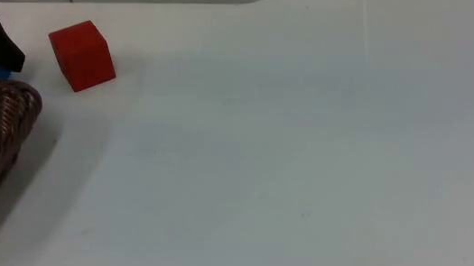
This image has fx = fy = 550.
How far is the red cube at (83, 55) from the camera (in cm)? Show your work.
Real size ≈ 5.3 cm
Opposite edges: (59, 64), (107, 47)
Size in the image = √((107 - 59)² + (64 - 47)²) = 51 px
Depth = focal length · real size / size in the image = 550 · 5.3 / 51 = 57.2 cm
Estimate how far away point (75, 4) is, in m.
0.73
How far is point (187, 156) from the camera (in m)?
0.54
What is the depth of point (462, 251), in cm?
45.7
